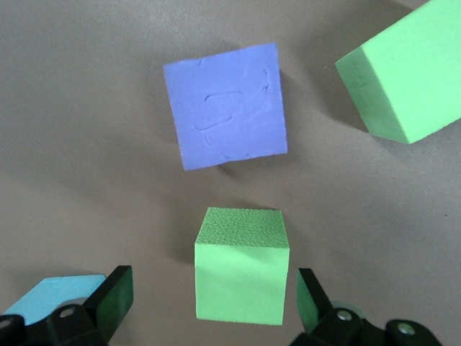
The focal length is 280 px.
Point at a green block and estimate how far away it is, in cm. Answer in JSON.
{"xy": [400, 77], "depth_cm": 14.2}
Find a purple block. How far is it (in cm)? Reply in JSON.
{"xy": [226, 102], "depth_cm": 15.2}
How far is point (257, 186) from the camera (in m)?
0.225
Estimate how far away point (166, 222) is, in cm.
24.0
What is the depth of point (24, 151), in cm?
23.1
